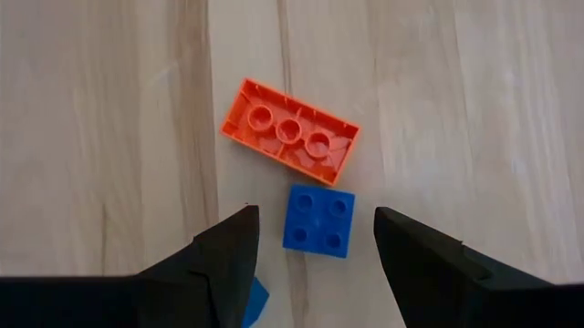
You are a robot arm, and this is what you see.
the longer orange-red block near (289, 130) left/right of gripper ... left
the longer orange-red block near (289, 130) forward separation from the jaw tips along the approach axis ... 5.2 cm
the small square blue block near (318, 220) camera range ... 14.5 cm
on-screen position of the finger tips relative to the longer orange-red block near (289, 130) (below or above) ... below
